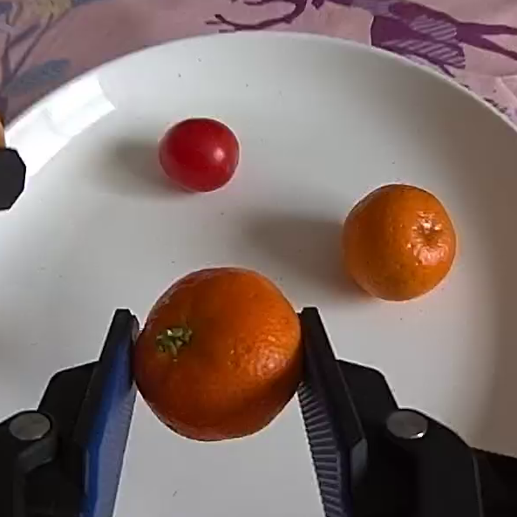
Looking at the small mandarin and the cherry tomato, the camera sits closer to the small mandarin.
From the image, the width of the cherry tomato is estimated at 3 cm.
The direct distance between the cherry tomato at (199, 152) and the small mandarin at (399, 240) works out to 8 cm.
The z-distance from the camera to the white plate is 17 cm.
